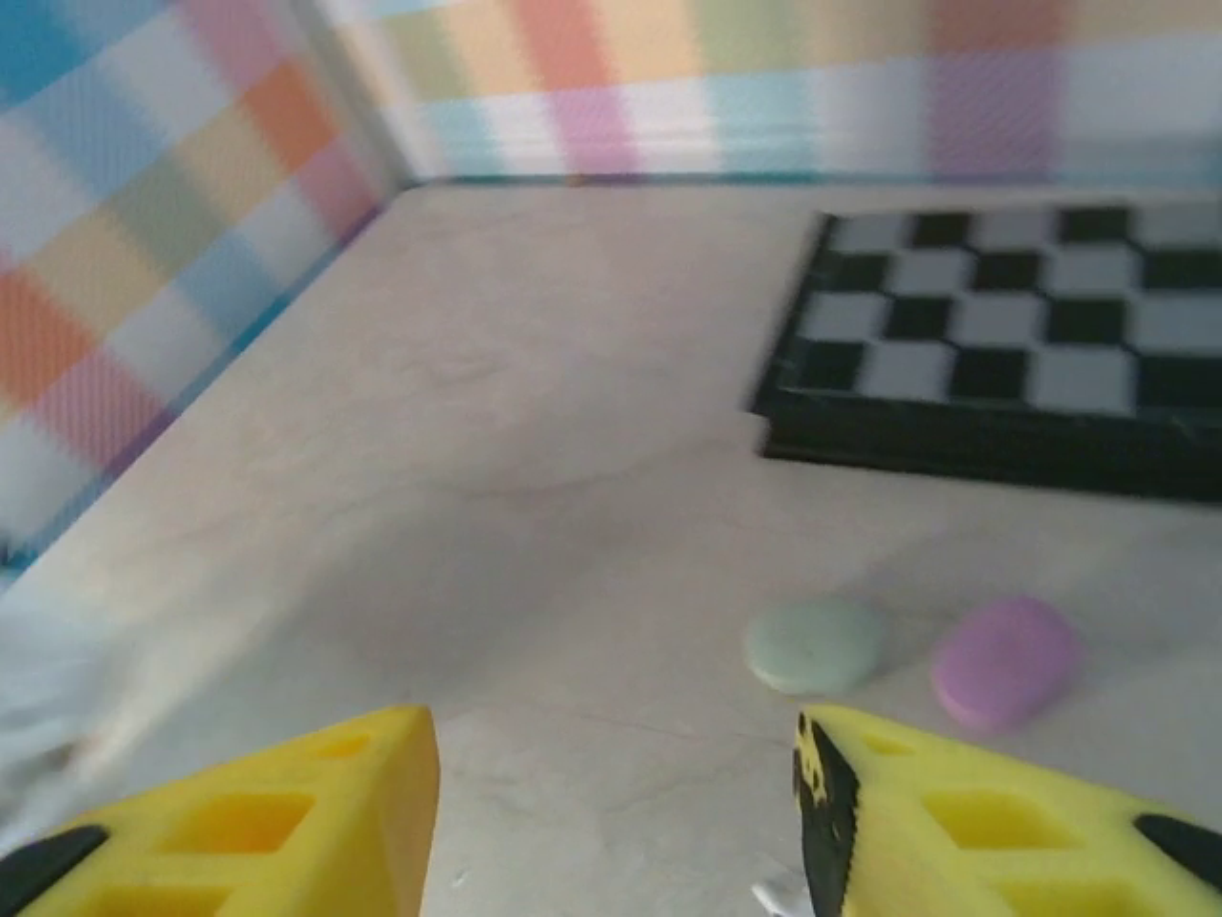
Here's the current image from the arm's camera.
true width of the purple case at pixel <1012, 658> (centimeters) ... 6
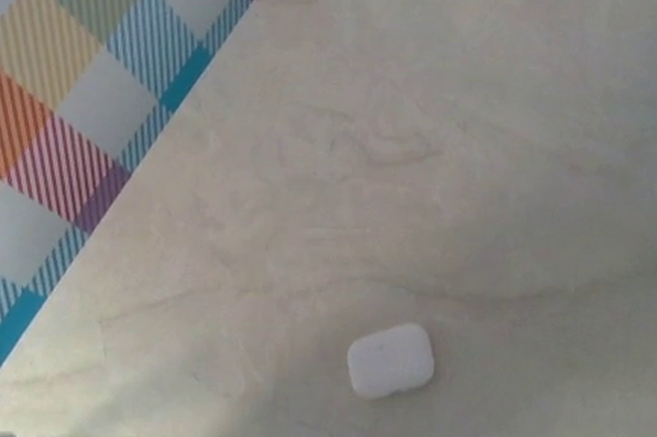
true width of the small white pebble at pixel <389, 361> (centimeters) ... 6
